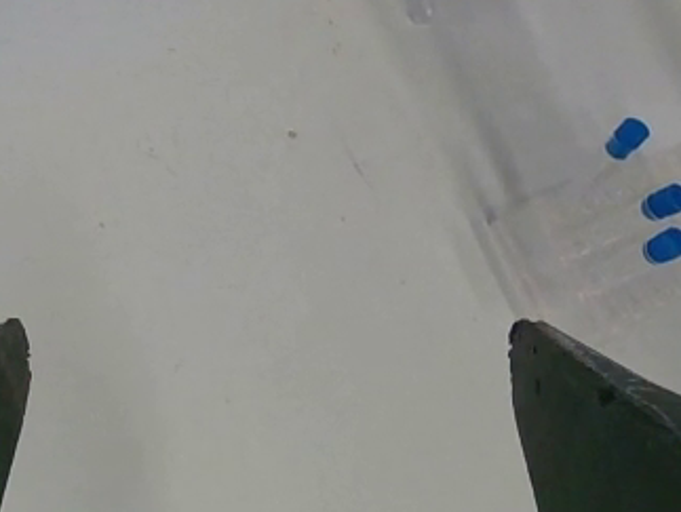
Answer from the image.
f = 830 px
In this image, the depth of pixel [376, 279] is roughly 38.5 centimetres.
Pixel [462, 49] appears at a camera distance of 45.8 centimetres.
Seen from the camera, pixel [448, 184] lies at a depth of 42.4 centimetres.
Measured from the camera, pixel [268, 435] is 33.7 centimetres away.
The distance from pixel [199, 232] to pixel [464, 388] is 14.5 centimetres.
